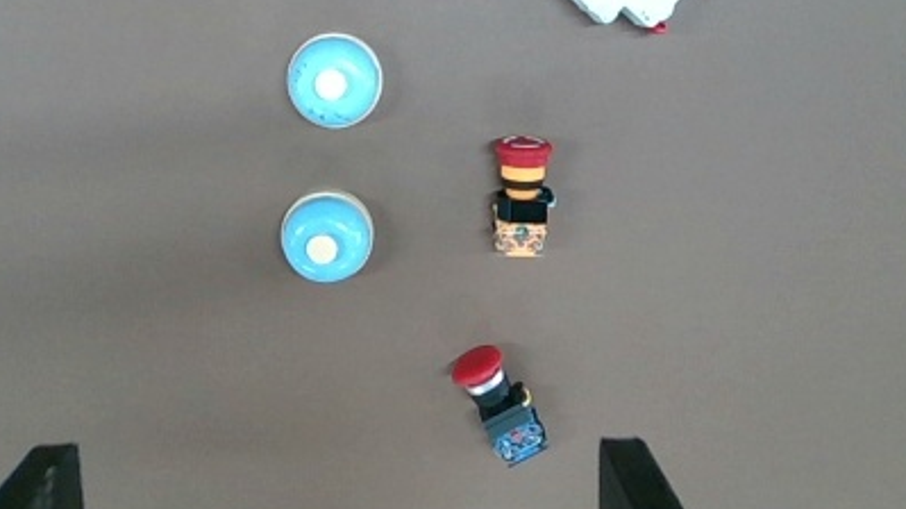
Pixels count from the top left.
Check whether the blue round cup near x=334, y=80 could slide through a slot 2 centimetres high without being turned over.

no

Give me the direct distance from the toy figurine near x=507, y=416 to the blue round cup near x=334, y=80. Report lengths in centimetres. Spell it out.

twenty-six centimetres

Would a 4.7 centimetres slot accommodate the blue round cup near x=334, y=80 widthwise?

no

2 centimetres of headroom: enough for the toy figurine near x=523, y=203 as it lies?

no

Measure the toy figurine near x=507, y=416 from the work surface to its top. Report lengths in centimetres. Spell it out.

three centimetres

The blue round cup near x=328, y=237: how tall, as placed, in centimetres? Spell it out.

four centimetres

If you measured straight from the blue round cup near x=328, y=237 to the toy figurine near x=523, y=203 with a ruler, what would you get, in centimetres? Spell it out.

thirteen centimetres

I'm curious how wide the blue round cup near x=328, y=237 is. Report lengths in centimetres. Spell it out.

six centimetres

